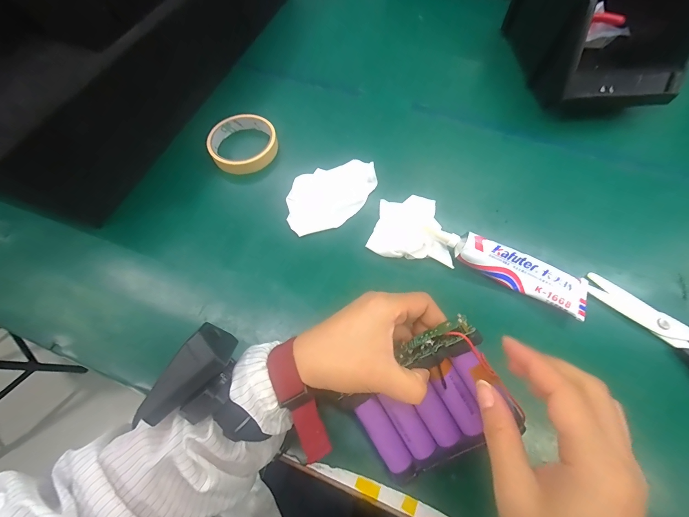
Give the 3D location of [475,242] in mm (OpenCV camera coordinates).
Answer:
(136, -16, 311)

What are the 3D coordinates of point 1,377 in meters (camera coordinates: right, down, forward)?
(-1.144, 0.397, 0.999)

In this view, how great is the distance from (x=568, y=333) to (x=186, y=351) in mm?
363

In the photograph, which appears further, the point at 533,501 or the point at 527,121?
the point at 527,121

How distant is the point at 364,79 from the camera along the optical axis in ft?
1.56

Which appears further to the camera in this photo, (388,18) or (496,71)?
(388,18)

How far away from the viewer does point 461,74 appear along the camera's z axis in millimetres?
477

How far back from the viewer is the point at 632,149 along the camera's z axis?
399 mm

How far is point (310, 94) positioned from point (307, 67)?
0.07 m

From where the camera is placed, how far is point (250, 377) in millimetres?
211

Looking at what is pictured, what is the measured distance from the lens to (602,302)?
1.021ft

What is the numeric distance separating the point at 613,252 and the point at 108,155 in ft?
2.26

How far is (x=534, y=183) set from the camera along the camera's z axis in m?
0.38

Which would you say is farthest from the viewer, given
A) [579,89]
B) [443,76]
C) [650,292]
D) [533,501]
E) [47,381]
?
[47,381]

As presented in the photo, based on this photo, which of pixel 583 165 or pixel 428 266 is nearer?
pixel 428 266

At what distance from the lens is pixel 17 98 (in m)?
0.46

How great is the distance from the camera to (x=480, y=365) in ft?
0.71

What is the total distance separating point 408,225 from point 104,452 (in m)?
0.32

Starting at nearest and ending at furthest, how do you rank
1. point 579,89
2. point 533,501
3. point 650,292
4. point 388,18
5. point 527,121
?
point 533,501 → point 650,292 → point 579,89 → point 527,121 → point 388,18

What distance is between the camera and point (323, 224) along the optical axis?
35.3 cm

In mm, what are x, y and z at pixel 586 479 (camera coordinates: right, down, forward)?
(115, 105, 143)

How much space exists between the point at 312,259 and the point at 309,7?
53.0 cm

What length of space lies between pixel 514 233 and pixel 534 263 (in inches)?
2.27
